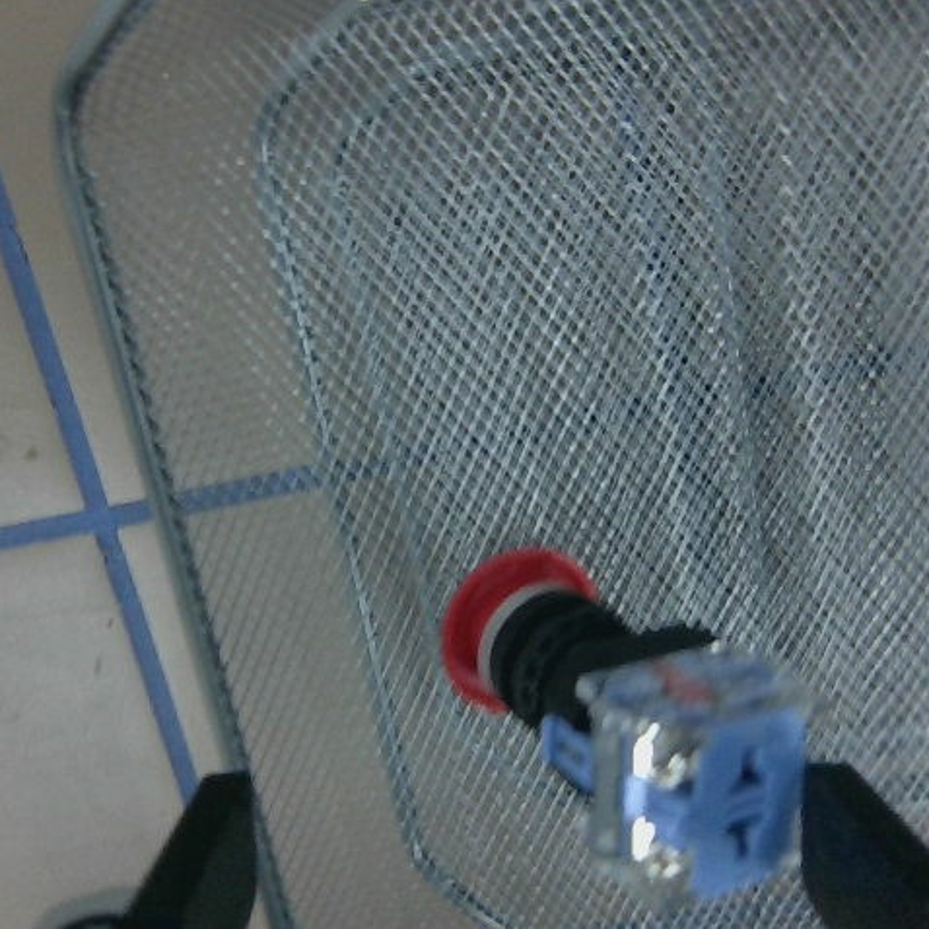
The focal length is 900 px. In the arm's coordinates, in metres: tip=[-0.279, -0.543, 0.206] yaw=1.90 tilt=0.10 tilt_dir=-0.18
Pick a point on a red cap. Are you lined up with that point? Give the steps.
Red cap: pixel (514, 570)
Going straight down, the gripper lands at: (513, 585)
Error right in the picture ≈ 0.001 m
Error up in the picture ≈ 0.002 m
Picture right, in the arm's axes = (cos(yaw), sin(yaw)) = (cos(1.90), sin(1.90)) = (-0.323, 0.946)
Picture up, in the arm's axes = (-sin(yaw), cos(yaw)) = (-0.946, -0.323)
Move = error right · picture right + error up · picture up = 0.001 · (-0.323, 0.946) + 0.002 · (-0.946, -0.323) = (-0.002, 0.000) m
Target = tip + move = (-0.279, -0.543) + (-0.002, 0.000) = (-0.281, -0.543) m
Length of the move = √((-0.002)² + 0.000²) = 0.002 m
Lined up (within 0.02 m)? 0.002 < 0.02, so yes
